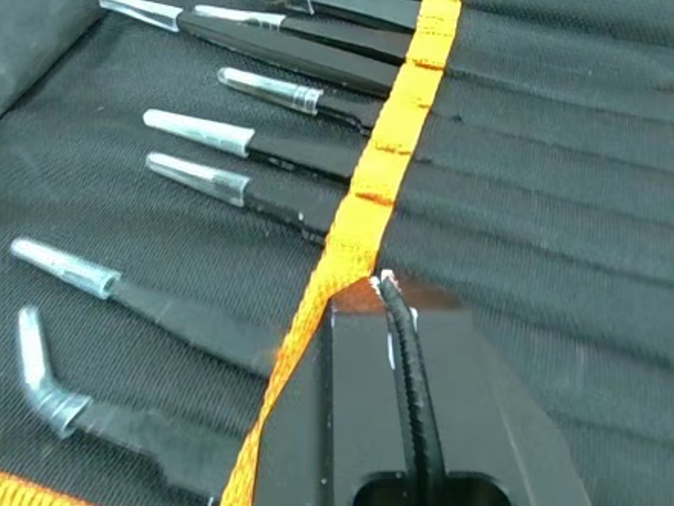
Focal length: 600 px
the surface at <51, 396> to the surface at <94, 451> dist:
12 millimetres
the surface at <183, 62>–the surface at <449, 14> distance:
67 millimetres
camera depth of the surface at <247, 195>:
119 millimetres
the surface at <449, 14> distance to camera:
147 millimetres
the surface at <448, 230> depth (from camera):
112 millimetres
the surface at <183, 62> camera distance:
147 millimetres
